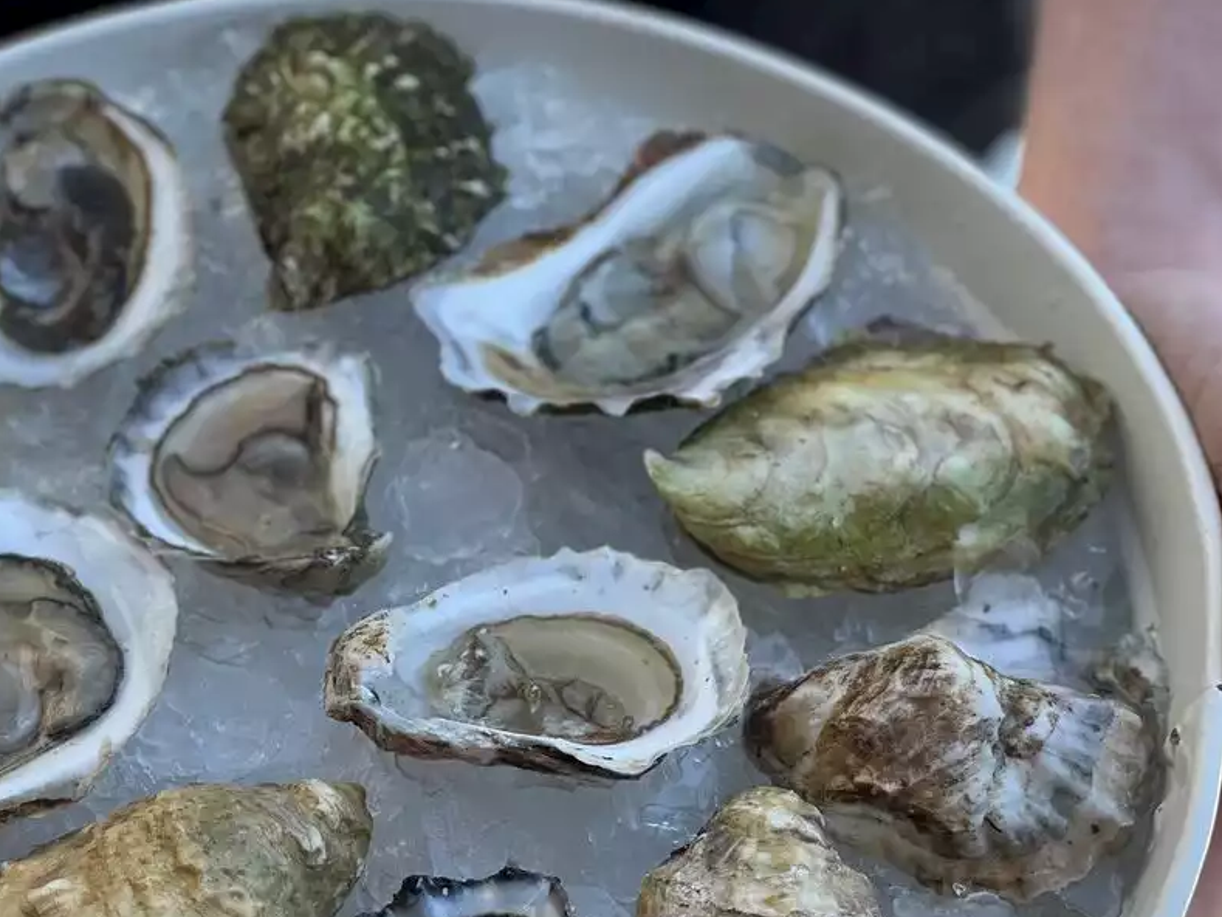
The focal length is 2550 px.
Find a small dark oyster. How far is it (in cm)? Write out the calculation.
Position in the image: (360, 152)
Edges: (352, 295), (364, 14)
Apparent span = sqrt((364 - 352)^2 + (295 - 14)^2) = 281 px
True span ≈ 5.5 cm
Depth = focal length * true span / apparent span = 2550 * 5.5 / 281 = 49.9 cm
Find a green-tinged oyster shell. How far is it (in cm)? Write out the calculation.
Position in the image: (891, 463)
Edges: (666, 499), (1106, 428)
Apparent span = sqrt((1106 - 666)^2 + (499 - 428)^2) = 446 px
True span ≈ 7.8 cm
Depth = focal length * true span / apparent span = 2550 * 7.8 / 446 = 44.6 cm
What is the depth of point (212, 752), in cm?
43.8
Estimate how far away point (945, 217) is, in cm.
47.8
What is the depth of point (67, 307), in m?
0.502
